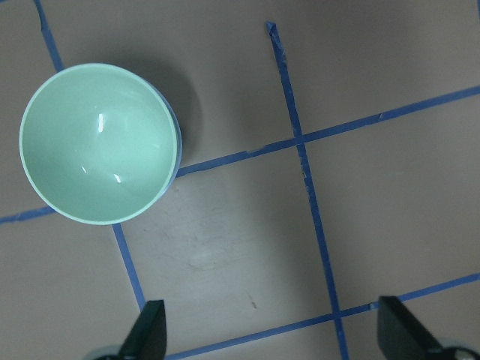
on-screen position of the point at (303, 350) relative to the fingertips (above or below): Below.
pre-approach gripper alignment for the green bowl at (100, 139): Left 17.3 centimeters, up 7.8 centimeters.
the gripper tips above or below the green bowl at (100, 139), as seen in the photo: Below.
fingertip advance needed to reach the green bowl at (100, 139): 24.1 centimeters.
